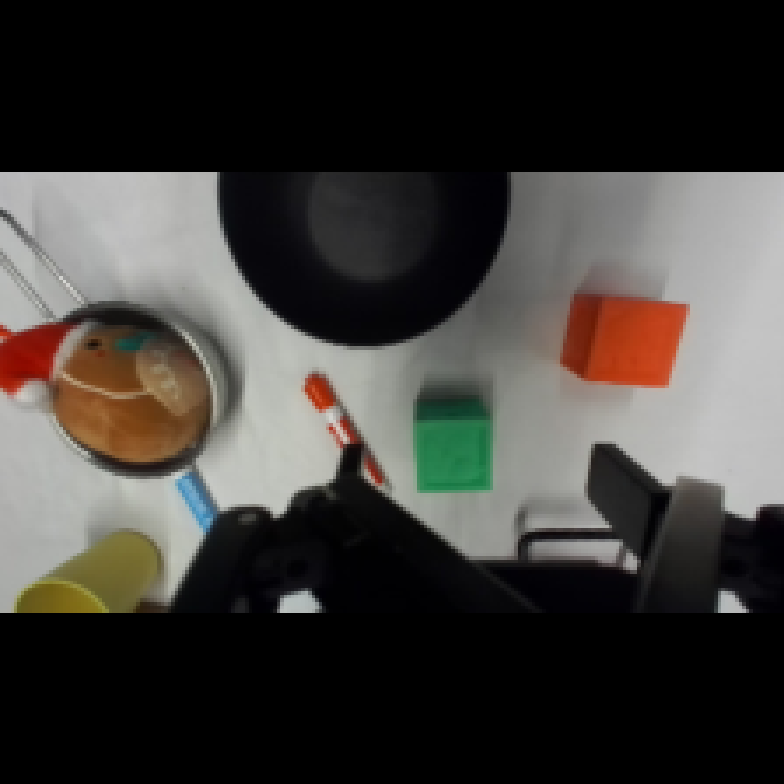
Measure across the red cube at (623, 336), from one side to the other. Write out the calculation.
True size ≈ 5.3 cm
Edges: (616, 382), (630, 299)
Apparent size = √((630 − 616)² + (382 − 299)²) = 84 px
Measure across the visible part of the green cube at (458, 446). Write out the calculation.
True size ≈ 5.1 cm
Edges: (418, 446), (491, 446)
Apparent size = 491 − 418 = 73 px
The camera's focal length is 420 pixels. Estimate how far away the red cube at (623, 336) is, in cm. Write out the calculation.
Distance from the camera = focal length × true size / apparent size = 420 × 5.3 / 84 = 26.5 cm
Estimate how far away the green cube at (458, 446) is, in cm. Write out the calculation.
Distance from the camera = focal length × true size / apparent size = 420 × 5.1 / 73 = 29.3 cm
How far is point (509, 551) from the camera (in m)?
0.37
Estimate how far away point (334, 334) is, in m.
0.28
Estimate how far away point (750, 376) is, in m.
0.32
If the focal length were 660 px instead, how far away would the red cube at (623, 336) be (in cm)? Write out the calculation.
Distance from the camera = focal length × true size / apparent size = 660 × 5.3 / 84 = 41.6 cm
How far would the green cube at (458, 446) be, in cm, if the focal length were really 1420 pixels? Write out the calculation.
Distance from the camera = focal length × true size / apparent size = 1420 × 5.1 / 73 = 99.2 cm
